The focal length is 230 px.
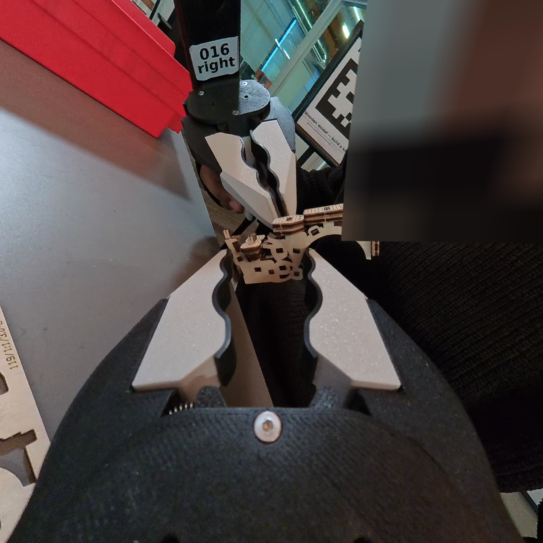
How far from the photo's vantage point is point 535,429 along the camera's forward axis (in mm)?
152

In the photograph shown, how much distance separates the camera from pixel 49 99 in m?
0.229

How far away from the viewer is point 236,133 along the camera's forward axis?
0.199 meters

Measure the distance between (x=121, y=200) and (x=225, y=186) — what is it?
108 mm

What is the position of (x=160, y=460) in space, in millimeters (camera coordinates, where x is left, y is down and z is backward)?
(22, 37, -45)

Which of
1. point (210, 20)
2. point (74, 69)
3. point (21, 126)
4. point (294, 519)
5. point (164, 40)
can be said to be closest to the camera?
point (294, 519)

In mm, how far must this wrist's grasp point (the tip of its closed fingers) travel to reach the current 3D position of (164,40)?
498

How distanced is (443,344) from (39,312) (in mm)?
271

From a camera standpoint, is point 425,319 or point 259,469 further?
point 425,319

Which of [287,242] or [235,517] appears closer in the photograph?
[235,517]

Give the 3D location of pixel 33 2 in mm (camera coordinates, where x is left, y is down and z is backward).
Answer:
(231, -261, -221)

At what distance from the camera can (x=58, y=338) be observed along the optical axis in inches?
4.45

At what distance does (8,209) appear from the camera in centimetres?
13.6

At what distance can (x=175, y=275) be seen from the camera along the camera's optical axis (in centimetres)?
19.6

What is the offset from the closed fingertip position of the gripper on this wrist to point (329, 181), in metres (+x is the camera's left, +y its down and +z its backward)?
(-0.093, -0.129, -0.213)

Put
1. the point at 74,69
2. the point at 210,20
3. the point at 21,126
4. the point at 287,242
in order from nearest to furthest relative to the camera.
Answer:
the point at 287,242 → the point at 210,20 → the point at 21,126 → the point at 74,69

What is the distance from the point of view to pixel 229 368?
0.074 m

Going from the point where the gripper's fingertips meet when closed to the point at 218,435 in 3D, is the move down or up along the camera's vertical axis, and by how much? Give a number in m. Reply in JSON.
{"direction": "down", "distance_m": 0.049}

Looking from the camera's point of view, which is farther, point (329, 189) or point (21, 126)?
point (329, 189)

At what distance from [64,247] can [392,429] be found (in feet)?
0.627

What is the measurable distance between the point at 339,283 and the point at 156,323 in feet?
0.246

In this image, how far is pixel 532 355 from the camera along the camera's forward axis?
15.7 centimetres

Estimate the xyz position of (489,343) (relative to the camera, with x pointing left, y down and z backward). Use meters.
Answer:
(-0.163, 0.054, -0.171)

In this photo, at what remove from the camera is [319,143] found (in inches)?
30.03

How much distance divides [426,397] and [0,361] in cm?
15.4

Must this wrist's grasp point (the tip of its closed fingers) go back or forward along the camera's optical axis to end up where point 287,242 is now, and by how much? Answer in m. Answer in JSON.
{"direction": "back", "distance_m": 0.019}

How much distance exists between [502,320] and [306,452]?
20.6 centimetres
